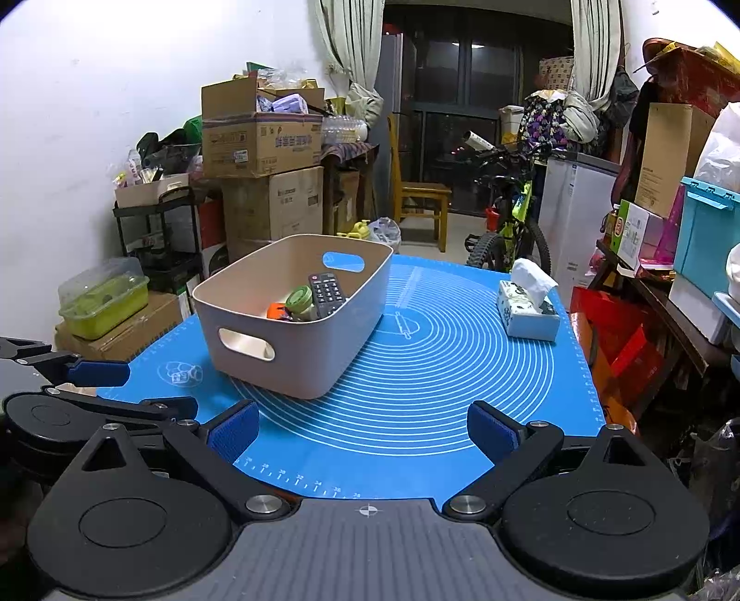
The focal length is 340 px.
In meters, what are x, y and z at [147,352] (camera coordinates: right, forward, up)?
(-0.358, 0.477, -0.045)

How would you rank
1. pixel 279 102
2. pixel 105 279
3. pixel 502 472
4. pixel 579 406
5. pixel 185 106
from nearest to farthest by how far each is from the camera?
pixel 502 472
pixel 579 406
pixel 105 279
pixel 279 102
pixel 185 106

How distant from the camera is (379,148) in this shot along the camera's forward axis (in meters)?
2.22

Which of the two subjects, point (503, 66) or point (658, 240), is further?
point (503, 66)

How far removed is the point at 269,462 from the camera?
328mm

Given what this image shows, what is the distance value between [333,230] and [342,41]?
134.2 centimetres

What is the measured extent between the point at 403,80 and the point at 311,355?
278.6 centimetres

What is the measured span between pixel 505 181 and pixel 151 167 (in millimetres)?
1348

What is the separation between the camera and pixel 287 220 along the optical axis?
1.32 meters

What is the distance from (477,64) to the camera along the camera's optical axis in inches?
99.79

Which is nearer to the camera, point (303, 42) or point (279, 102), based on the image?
point (279, 102)

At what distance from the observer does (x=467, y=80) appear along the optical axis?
2.64m

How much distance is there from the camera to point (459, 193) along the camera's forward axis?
329.6 centimetres

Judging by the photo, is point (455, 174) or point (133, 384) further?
point (455, 174)

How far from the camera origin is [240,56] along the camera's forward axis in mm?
1489

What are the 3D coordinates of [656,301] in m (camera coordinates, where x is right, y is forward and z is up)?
(0.827, 0.735, 0.067)

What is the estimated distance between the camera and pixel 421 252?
233.9 centimetres

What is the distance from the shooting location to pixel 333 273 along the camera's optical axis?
63.5 cm

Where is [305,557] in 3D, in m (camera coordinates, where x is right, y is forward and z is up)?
(-0.010, 0.044, -0.036)

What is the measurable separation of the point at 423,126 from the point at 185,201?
8.839ft

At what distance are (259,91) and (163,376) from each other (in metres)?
1.07

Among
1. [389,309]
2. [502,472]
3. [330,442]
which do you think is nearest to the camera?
[502,472]

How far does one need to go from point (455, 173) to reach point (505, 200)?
235.7 centimetres
